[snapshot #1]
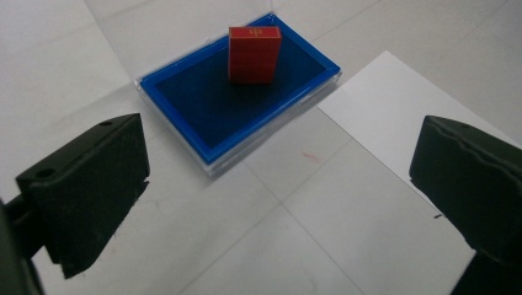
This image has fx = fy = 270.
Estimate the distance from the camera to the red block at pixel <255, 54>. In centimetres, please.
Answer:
I'd say 18 cm.
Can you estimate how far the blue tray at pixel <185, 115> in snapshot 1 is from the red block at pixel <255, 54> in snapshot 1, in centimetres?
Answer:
Best guess: 6 cm.
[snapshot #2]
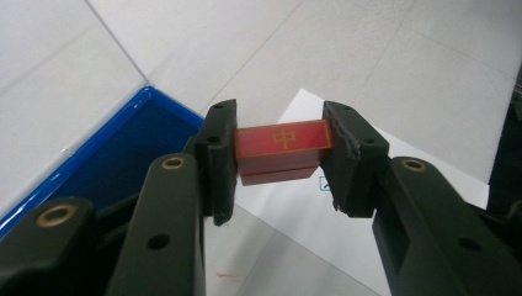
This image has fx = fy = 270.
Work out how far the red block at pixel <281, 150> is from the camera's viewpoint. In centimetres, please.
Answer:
I'd say 10 cm.
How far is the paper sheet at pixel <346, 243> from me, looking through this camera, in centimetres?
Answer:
It's about 16 cm away.
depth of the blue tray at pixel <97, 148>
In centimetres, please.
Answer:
Estimated at 17 cm.
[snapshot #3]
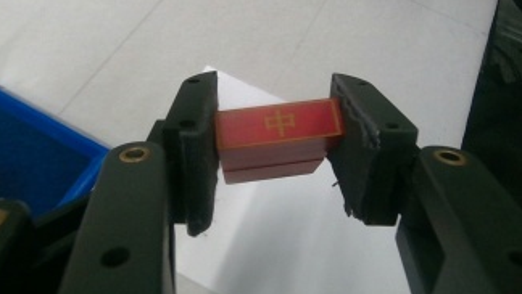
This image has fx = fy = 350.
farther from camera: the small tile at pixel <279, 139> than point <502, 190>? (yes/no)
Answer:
yes
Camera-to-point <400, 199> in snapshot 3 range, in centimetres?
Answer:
9 cm from the camera.
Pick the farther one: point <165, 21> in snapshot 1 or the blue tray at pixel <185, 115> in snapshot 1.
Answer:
Point <165, 21> in snapshot 1, by depth.
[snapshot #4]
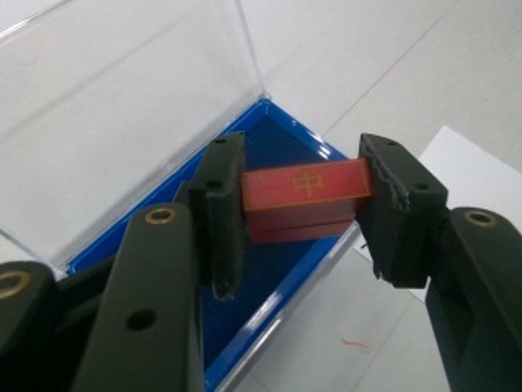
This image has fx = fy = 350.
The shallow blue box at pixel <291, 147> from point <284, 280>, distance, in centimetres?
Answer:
Somewhere around 7 cm.
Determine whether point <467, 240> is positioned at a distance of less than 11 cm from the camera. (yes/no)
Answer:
yes
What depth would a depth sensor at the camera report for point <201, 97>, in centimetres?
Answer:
22 cm or so.
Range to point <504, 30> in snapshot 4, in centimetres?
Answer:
Point <504, 30> in snapshot 4 sits about 26 cm away.
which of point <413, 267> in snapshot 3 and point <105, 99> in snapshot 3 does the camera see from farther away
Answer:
That would be point <105, 99> in snapshot 3.
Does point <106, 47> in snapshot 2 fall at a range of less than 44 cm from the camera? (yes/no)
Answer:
yes
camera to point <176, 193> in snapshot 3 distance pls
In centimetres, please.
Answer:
Estimated at 8 cm.
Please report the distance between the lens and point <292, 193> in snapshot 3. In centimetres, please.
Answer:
Close to 17 cm.
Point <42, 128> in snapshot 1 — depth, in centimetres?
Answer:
18 cm, roughly.
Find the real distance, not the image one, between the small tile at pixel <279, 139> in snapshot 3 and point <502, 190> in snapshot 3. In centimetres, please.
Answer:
Looks like 5 cm.
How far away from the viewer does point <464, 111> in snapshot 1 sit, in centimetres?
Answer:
That's 23 cm.
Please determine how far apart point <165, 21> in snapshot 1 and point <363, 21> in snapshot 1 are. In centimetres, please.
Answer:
Roughly 20 cm.
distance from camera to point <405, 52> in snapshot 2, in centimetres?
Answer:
About 23 cm from the camera.
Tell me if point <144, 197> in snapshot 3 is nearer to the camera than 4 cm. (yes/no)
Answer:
no
